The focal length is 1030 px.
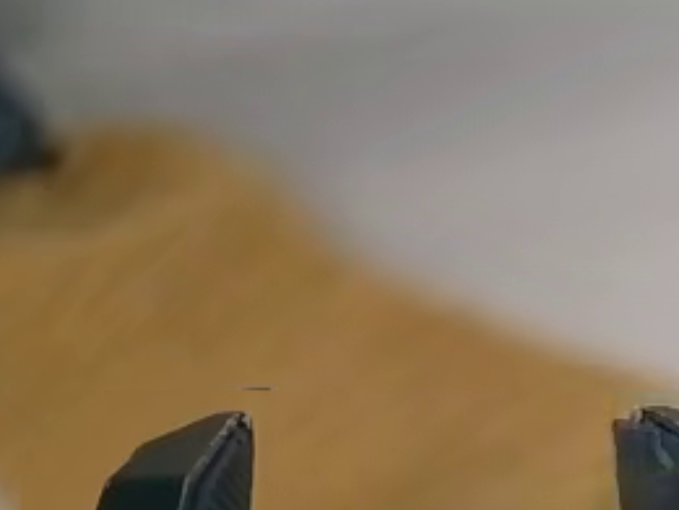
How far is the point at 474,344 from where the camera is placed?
174 millimetres

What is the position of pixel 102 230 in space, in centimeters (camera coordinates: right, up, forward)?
(-4.5, 0.4, 19.5)

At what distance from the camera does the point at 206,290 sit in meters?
0.186

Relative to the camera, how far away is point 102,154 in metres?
0.213

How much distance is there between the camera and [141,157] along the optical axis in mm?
211

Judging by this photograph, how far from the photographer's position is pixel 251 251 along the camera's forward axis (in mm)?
192

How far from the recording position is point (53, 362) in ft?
0.592

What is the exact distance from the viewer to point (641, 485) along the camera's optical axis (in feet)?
0.311

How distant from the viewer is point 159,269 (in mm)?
189

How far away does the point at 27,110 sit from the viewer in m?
0.196
